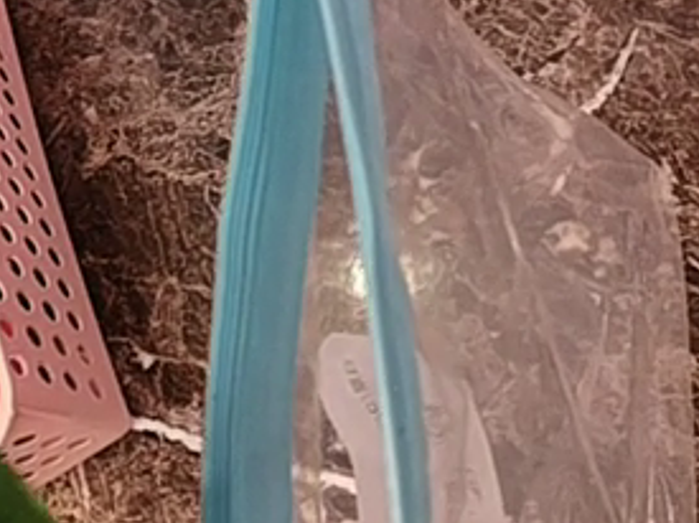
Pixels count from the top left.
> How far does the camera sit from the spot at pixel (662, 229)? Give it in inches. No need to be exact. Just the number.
11
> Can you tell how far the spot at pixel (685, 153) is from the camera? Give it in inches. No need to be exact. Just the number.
11
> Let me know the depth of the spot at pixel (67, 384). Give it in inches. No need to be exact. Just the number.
12
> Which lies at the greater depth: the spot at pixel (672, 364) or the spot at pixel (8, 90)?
spot at pixel (8, 90)
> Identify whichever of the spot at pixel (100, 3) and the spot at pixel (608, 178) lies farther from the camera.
spot at pixel (100, 3)
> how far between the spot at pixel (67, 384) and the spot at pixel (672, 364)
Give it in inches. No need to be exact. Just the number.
8
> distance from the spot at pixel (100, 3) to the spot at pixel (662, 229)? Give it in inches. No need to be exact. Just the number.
11
